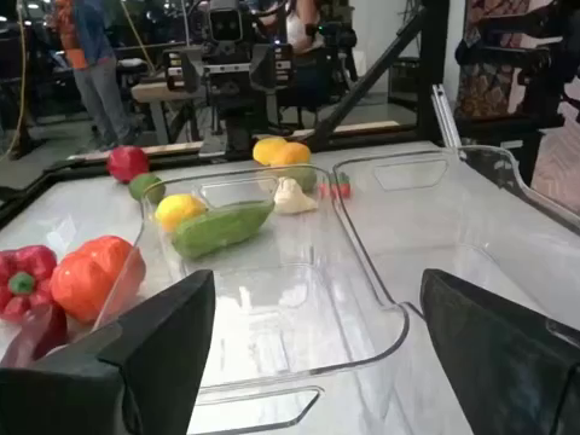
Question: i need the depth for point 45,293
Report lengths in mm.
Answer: 354 mm

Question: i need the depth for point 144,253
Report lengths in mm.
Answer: 471 mm

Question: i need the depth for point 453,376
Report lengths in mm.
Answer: 90 mm

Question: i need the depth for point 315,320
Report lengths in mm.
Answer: 345 mm

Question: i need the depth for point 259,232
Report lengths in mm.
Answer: 495 mm

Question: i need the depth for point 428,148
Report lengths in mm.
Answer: 753 mm

